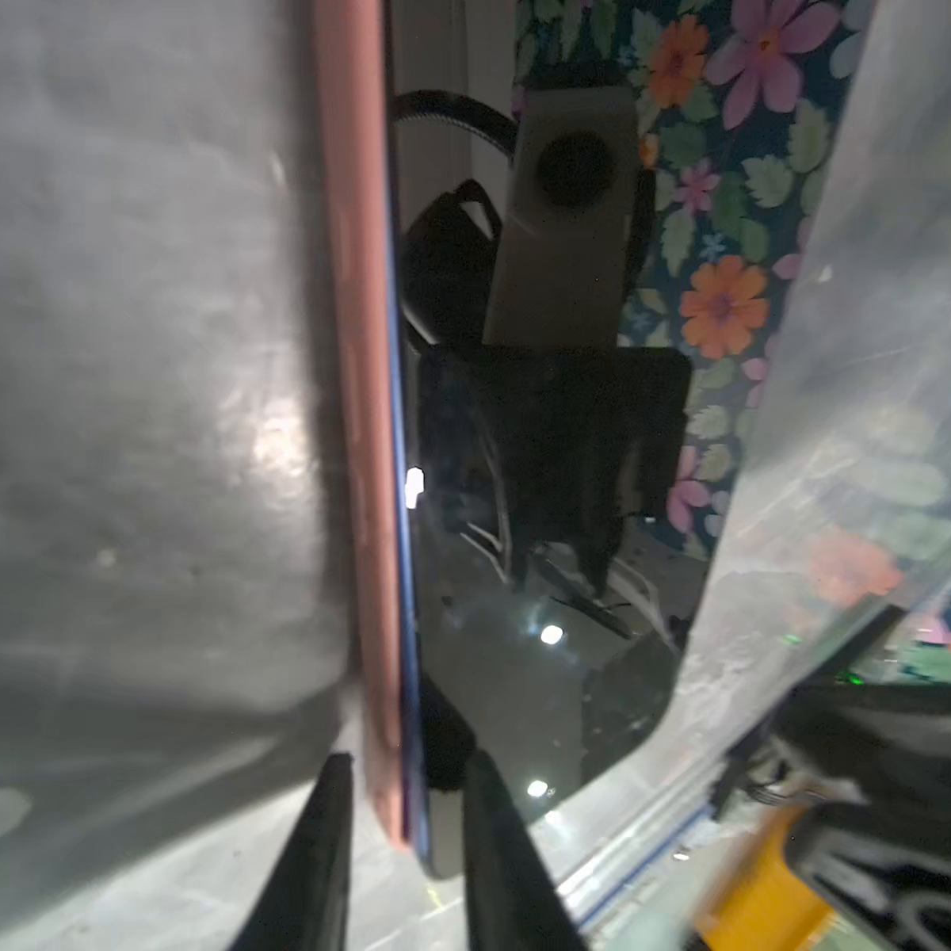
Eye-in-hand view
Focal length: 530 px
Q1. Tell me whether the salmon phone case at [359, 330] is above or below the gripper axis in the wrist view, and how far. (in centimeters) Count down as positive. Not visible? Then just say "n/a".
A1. -7.5

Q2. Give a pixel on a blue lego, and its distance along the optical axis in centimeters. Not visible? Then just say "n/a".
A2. n/a

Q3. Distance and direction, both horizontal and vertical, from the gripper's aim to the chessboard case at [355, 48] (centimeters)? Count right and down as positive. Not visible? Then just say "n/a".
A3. n/a

